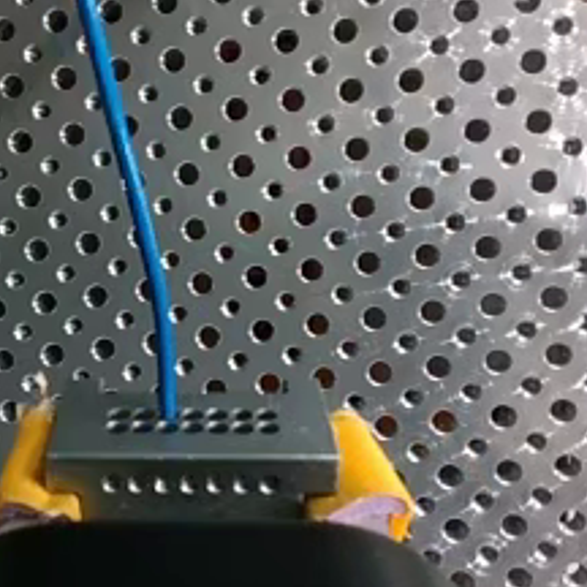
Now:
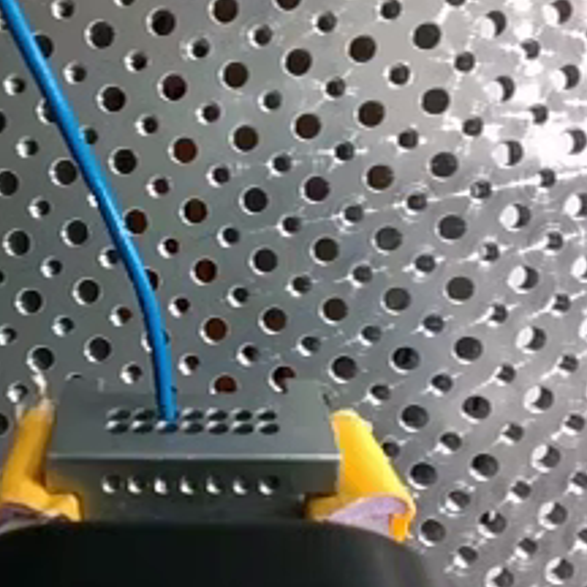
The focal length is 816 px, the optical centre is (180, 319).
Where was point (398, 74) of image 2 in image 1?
[443, 105]
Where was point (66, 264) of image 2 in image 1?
[129, 266]
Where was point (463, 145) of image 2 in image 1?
[501, 172]
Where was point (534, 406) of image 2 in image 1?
[557, 418]
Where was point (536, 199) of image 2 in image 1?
[567, 225]
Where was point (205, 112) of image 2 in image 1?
[263, 132]
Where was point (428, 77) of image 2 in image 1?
[471, 108]
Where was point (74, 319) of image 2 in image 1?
[134, 315]
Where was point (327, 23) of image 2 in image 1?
[379, 56]
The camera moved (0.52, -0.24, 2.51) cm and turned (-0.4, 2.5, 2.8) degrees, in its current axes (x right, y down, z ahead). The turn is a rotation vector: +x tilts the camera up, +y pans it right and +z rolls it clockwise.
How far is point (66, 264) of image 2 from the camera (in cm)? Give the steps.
In image 1: (129, 266)
Lens distortion: small
Without the rotation = (129, 266) rotated by (0.4, -2.5, -2.8) degrees = (90, 264)
Parallax in x = 90 − 66 = 24 px
Pixels from centre = 90 − 180 = -90 px
Depth = (focal length × move right − pixels from centre × move ahead) ÷ parallax = (816 × 0.52 − (-90) × 2.51) ÷ 24 = (424.32 − (-225.9)) ÷ 24 = 650.22 ÷ 24 = 27.1 cm
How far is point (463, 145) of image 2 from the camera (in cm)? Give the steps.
In image 1: (501, 172)
Lens distortion: small
Without the rotation = (501, 172) rotated by (0.4, -2.5, -2.8) degrees = (453, 154)
Parallax in x = 453 − 463 = -10 px
Pixels from centre = 453 − 180 = 273 px
Depth = (focal length × move right − pixels from centre × move ahead) ÷ parallax = (816 × 0.52 − 273 × 2.51) ÷ (-10) = (424.32 − 685.23) ÷ (-10) = -260.91 ÷ (-10) = 26.1 cm
